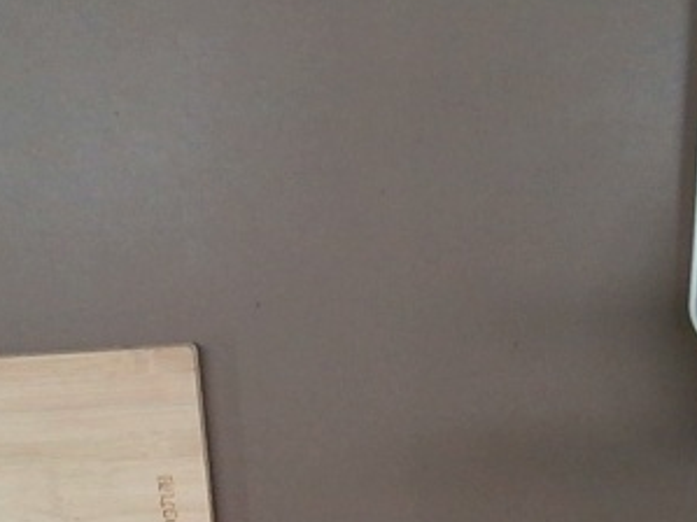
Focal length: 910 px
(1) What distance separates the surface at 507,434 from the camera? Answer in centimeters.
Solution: I'd say 58.8 cm.
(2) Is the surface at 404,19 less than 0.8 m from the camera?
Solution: yes
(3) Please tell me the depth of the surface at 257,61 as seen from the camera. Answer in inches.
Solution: That's 22.7 in.
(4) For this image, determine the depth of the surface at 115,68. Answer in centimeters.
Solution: That's 57.5 cm.
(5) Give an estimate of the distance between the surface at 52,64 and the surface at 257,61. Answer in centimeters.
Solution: They're about 12.7 cm apart.
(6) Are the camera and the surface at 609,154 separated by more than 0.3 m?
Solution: yes
